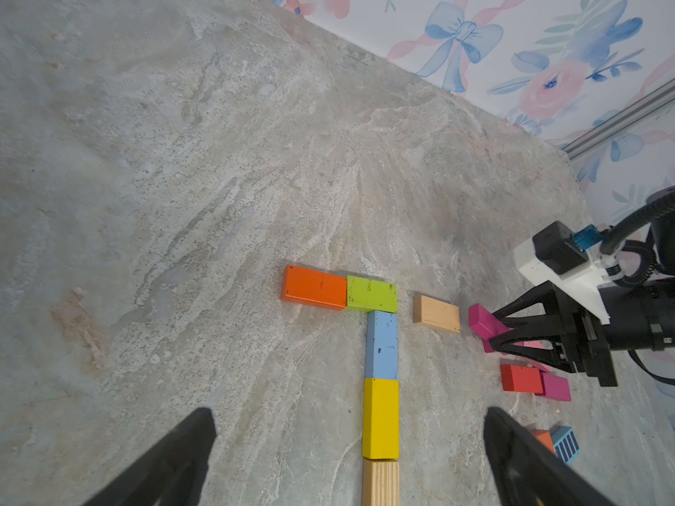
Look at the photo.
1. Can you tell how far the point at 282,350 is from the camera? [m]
0.246 m or so.
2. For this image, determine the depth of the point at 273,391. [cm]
Depth: 23.2 cm.
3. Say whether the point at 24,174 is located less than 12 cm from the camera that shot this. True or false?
False.
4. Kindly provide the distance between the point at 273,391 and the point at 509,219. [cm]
Somewhere around 45.2 cm.
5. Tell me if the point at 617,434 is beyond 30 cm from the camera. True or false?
True.
